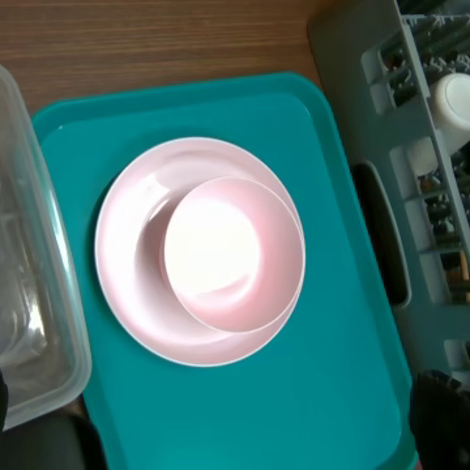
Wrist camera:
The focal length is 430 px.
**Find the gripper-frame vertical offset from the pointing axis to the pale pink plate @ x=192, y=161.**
down 2.9 centimeters

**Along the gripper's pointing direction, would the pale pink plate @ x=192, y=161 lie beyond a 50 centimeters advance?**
no

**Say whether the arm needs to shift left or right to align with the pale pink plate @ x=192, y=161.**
left

